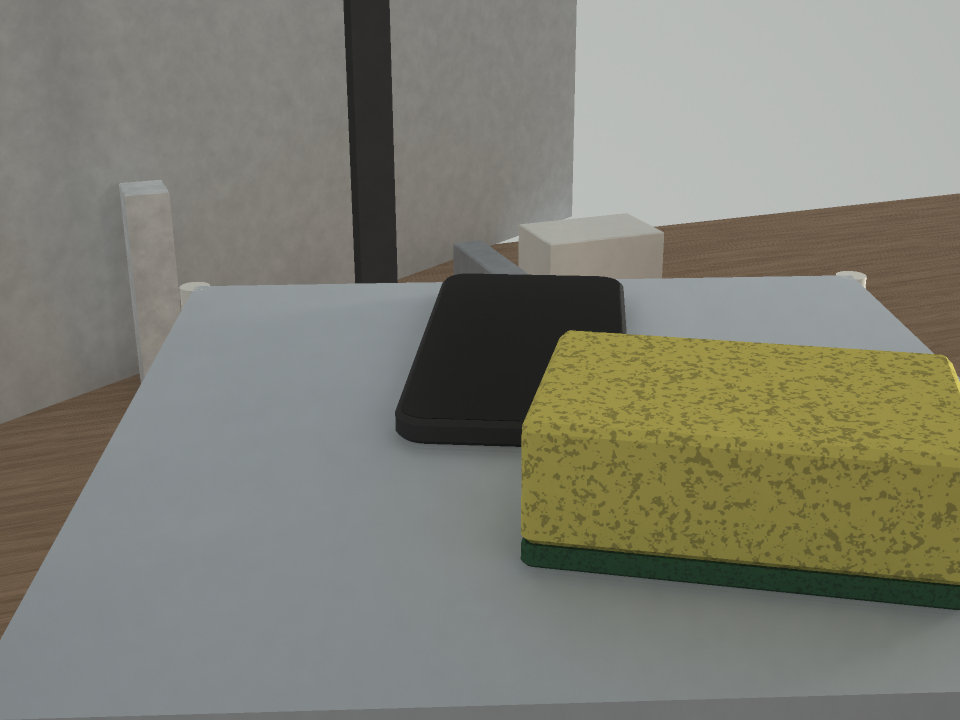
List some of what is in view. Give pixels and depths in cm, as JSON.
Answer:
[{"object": "sponge", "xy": [746, 467], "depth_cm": 28.7}]

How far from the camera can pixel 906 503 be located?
282 millimetres

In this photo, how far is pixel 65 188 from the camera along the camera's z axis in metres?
3.912

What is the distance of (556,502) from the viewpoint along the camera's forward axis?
30.0cm

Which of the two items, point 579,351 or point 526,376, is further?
point 526,376

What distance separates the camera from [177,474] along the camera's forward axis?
0.357m

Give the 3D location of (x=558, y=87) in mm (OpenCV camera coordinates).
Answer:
(366, -1270, 5892)

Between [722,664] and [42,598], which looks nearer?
[722,664]

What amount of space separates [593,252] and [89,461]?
1574mm

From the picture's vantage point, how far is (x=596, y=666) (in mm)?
270

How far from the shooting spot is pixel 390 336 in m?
0.462

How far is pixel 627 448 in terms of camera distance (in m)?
0.291

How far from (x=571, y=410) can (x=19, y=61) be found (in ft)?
12.348

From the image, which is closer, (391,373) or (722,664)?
(722,664)

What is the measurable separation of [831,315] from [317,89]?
4364 millimetres

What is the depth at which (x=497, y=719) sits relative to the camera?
0.259 meters

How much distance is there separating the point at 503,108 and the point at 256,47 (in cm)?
148.7

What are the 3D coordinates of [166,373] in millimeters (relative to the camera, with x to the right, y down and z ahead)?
(-106, 5, 429)
